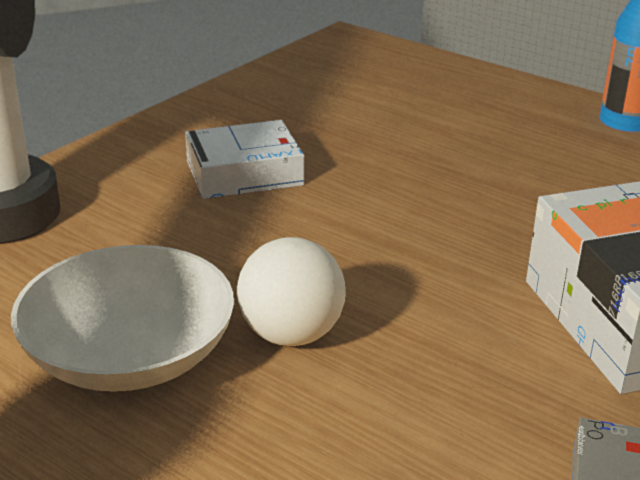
Determine whether the bowl near column 123, row 316 is positioned at a distance of less than 43 inches from the camera. True or false? -> true
What's farther from the viewpoint: the ball near column 291, row 291 or the box near column 244, row 159? Reply in plain English. -> The box, I'd say.
If I'm looking through this camera, how far away is the spot at pixel column 31, row 206 in inches? Reply in plain English. -> The depth is 28.2 inches.
What's the straight distance from the bowl near column 123, row 316 over to the spot at pixel column 31, row 206 in inches? Reply in plain English. -> 5.1 inches or so.
